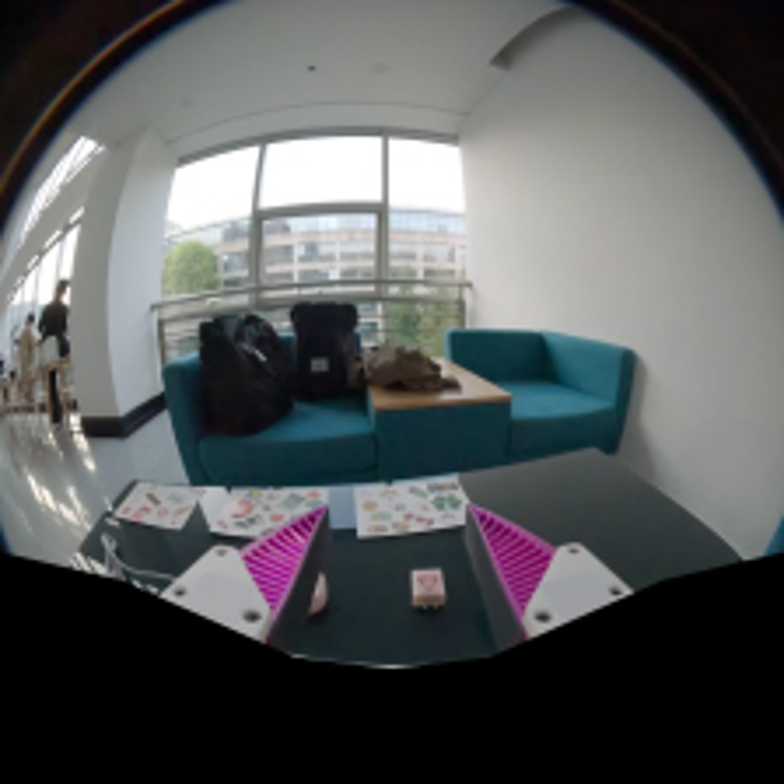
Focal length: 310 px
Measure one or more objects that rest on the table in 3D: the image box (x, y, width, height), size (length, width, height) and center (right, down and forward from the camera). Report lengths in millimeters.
1. small pink white box: [413, 567, 31, 42]; [49, 34, 29]; [44, 250, 325] mm

